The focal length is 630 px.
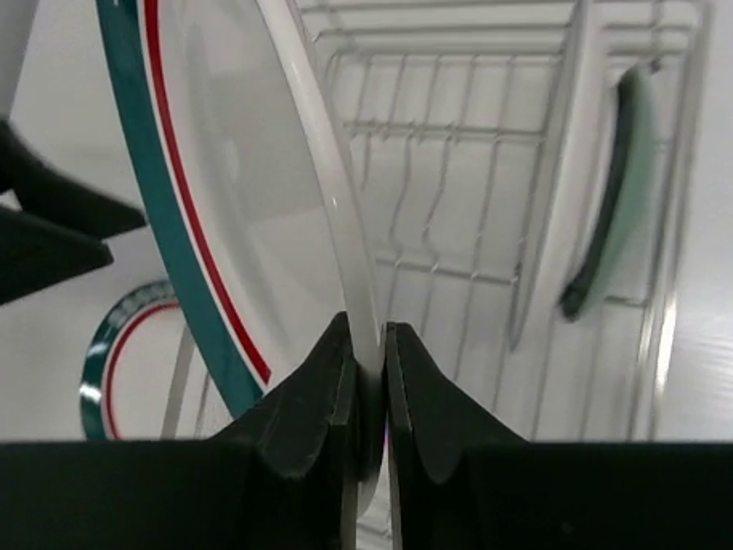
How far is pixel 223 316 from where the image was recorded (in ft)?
0.831

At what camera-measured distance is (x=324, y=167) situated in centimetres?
11.1

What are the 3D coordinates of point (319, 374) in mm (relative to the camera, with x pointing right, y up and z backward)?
(-8, -16, -105)

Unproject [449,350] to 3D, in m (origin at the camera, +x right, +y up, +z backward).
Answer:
(0.062, -0.056, -0.474)

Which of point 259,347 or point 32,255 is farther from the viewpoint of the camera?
point 32,255

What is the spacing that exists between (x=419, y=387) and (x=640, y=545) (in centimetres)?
6.9

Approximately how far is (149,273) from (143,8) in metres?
0.434

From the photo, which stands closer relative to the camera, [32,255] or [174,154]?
[174,154]

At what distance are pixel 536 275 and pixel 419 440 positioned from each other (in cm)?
20.7

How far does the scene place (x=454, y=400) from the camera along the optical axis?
9.4cm

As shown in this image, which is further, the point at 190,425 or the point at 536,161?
the point at 190,425

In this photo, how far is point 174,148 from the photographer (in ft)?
0.791

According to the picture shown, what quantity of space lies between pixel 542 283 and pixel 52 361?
55.8cm

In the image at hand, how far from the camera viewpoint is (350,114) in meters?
0.537

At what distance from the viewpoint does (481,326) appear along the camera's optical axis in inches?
18.32

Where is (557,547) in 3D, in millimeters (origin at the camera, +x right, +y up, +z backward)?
(10, -14, -33)

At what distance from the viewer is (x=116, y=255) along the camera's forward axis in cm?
63.7

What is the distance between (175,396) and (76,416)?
13.1 centimetres

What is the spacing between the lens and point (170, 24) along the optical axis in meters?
0.211

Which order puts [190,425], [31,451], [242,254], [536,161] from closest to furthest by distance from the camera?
[31,451] < [242,254] < [536,161] < [190,425]

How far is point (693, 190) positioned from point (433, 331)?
20.6cm

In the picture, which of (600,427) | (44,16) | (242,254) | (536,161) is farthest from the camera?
(44,16)

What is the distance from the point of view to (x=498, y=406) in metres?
0.453
